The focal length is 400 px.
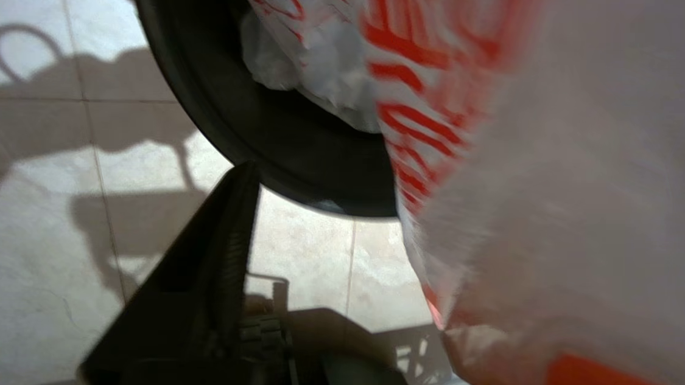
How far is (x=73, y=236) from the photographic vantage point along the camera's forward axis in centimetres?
46.6

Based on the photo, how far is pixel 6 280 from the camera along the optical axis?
0.47 metres

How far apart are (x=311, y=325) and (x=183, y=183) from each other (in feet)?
0.96

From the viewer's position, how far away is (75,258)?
478 millimetres

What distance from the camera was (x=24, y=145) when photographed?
41.5cm

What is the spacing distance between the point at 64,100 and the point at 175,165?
0.403ft

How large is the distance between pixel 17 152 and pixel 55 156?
0.108 ft

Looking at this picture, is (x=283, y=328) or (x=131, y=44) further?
(x=283, y=328)

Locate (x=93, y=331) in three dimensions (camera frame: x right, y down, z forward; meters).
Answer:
(-0.326, 0.182, 0.523)

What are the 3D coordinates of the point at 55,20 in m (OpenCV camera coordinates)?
(-0.272, -0.163, 0.377)

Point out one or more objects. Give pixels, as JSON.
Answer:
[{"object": "bin", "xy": [255, 117]}]

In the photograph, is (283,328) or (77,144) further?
(283,328)

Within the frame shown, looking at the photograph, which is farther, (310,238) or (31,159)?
(310,238)

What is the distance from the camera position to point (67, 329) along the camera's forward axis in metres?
0.51

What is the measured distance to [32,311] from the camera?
0.49m

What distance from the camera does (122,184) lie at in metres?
0.46

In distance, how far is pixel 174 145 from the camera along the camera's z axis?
1.483 feet

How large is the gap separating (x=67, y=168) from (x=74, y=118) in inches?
2.29
